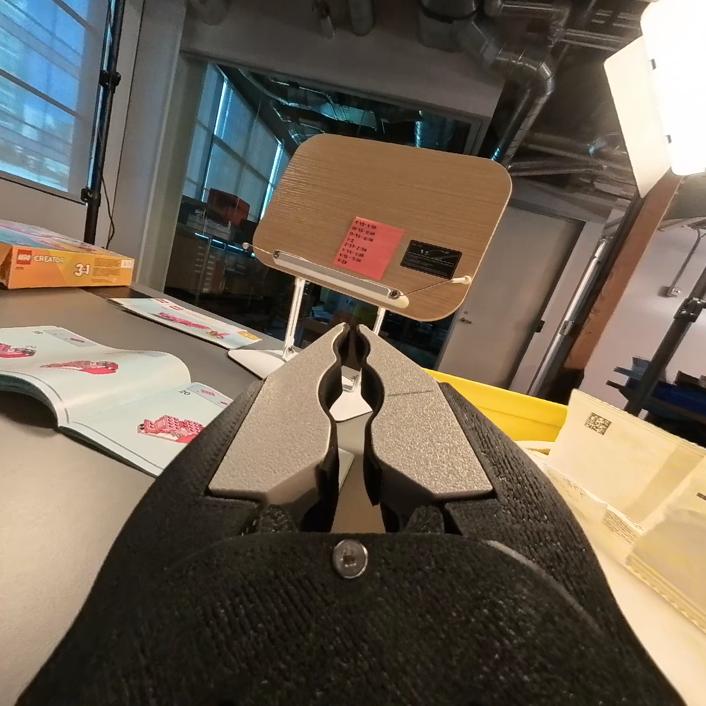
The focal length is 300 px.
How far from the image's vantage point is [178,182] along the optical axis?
10.543ft

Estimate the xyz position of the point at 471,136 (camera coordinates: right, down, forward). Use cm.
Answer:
(111.1, -201.8, 276.7)

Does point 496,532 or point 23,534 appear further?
point 23,534

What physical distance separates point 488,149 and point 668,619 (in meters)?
3.83

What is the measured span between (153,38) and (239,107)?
162.8 centimetres

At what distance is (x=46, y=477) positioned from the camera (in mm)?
171

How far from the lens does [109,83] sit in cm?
76.5

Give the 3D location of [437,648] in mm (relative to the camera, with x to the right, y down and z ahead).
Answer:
(12, 41, 41)

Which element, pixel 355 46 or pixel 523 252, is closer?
pixel 355 46

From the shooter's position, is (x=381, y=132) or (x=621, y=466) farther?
(x=381, y=132)

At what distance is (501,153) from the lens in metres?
2.84

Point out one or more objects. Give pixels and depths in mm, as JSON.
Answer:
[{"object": "stand", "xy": [382, 213], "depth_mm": 422}]

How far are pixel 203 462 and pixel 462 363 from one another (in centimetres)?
420.5

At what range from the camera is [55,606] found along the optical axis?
0.12 metres

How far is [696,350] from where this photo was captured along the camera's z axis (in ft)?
12.18

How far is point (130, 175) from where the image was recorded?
2944 mm

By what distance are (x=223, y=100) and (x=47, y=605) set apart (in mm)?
5348

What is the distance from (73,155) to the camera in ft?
8.77
